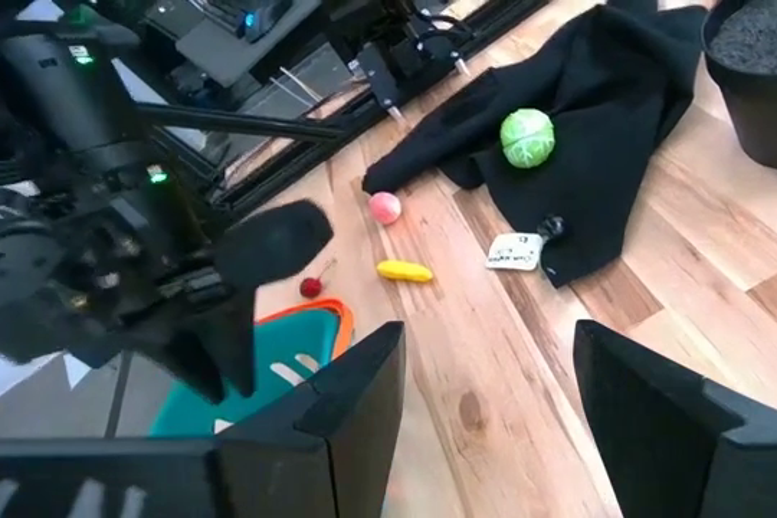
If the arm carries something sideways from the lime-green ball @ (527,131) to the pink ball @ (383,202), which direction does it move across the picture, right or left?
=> left
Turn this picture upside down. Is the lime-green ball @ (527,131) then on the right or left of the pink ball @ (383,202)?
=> left
